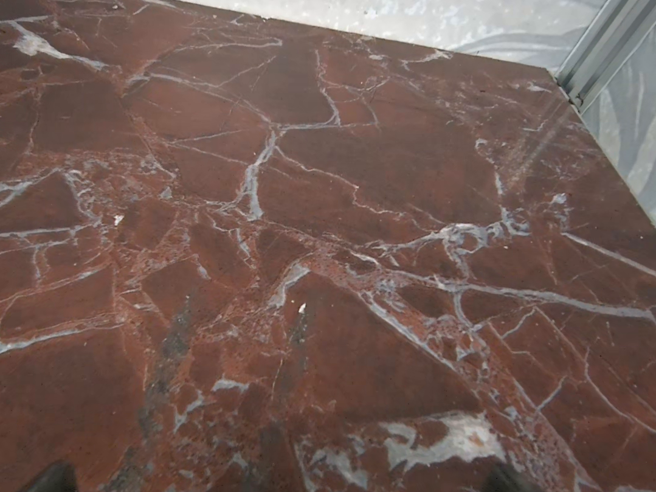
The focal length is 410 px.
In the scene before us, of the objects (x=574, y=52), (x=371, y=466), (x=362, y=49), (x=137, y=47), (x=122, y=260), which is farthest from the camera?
(x=574, y=52)

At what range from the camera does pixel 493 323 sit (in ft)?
0.732

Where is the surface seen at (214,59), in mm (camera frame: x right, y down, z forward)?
(-88, -133, 304)

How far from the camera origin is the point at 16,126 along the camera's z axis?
0.215 m

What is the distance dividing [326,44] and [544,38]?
0.241 meters

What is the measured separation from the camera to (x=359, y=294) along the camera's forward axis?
8.30 inches

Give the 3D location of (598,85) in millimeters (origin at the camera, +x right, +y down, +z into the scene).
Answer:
(268, -152, 457)

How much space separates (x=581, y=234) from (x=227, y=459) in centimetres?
25.3

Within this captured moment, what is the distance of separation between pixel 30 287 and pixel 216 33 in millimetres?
245

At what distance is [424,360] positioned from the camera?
0.651ft

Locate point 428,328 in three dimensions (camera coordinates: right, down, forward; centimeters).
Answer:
(4.7, 3.8, 21.0)

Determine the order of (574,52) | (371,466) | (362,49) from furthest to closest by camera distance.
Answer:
(574,52) → (362,49) → (371,466)

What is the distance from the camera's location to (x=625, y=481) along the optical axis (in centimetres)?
19.1

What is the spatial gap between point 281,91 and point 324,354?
0.192 metres

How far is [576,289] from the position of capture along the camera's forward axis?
0.255 metres

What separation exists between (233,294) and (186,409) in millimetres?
54

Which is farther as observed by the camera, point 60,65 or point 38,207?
point 60,65

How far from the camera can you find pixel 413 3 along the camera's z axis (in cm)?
41.3

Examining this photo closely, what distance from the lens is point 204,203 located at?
0.218 metres

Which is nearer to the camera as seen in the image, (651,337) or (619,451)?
(619,451)

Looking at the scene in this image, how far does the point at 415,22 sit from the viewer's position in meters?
0.427

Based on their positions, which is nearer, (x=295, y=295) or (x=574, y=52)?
(x=295, y=295)

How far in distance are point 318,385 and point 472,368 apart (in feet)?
0.249
